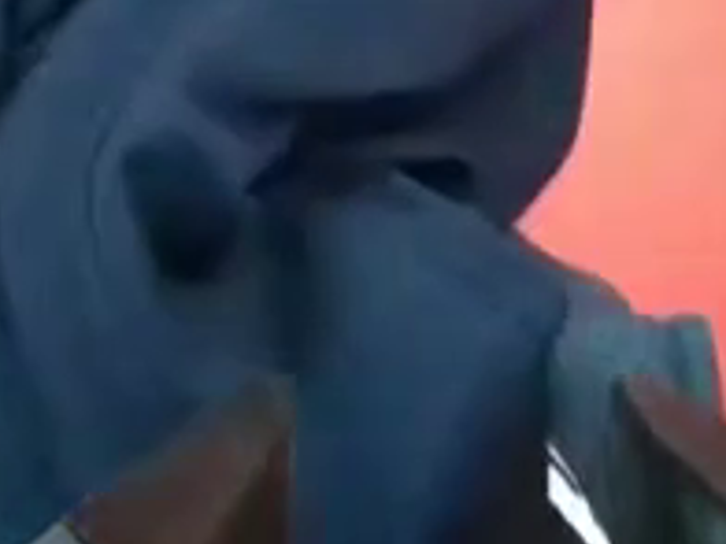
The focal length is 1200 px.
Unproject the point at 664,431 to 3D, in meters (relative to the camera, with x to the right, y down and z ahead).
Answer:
(0.023, 0.012, 0.093)

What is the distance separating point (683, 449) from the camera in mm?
90

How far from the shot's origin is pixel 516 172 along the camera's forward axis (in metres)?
0.23

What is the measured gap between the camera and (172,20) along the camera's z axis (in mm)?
186

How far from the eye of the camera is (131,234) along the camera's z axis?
0.552 ft

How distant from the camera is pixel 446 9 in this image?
20.2 centimetres

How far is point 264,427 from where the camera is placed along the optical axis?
93 mm

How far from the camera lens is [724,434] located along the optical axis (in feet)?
0.30

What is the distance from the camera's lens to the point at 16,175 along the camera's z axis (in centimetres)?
17.2

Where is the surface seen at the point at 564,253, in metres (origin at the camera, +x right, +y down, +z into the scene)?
(0.041, -0.004, 0.246)

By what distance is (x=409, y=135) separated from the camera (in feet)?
0.68

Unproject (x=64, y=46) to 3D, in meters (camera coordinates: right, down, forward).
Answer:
(-0.046, -0.035, 0.180)
